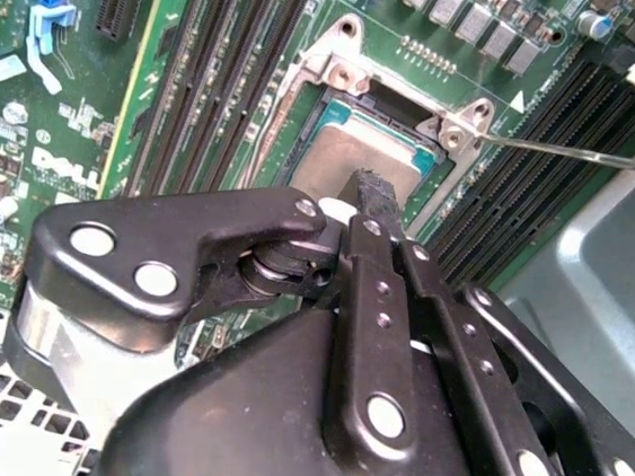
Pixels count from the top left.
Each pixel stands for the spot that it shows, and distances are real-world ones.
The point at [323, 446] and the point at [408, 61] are 12.7 centimetres apart.
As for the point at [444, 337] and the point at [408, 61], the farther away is the point at [408, 61].
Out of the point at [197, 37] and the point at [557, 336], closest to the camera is the point at [197, 37].
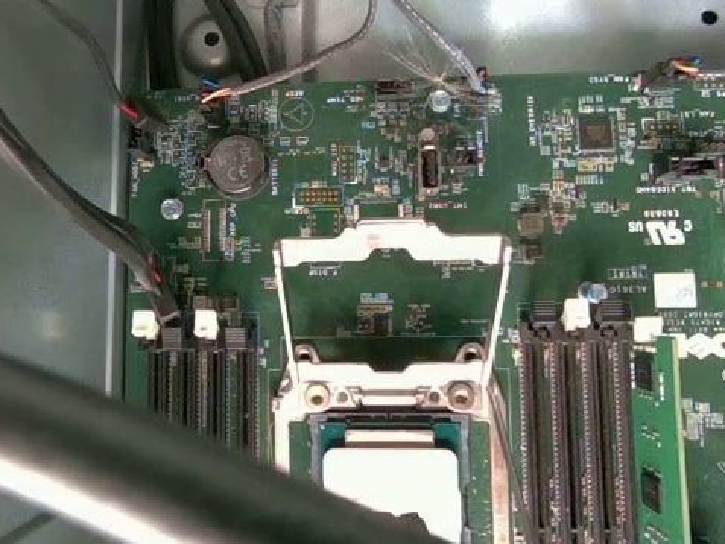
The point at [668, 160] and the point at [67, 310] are 19.7 centimetres apart.
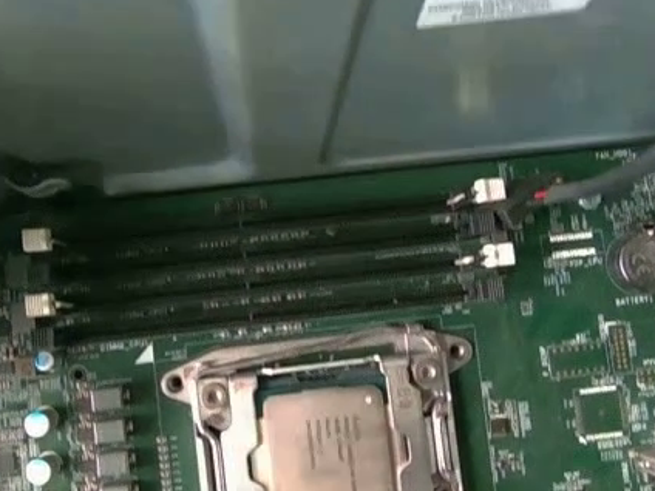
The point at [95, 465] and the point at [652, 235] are 19.8 centimetres apart.
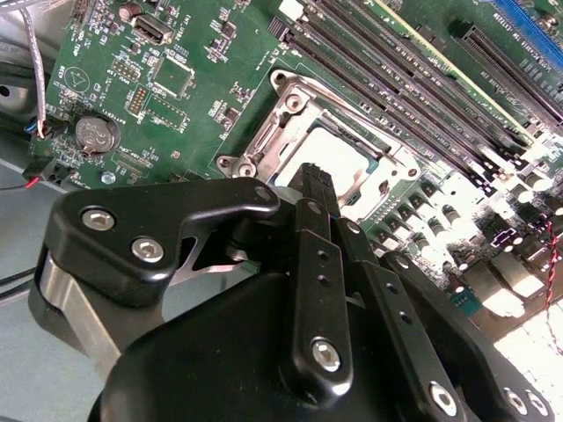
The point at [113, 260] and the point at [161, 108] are 13.5 centimetres apart.
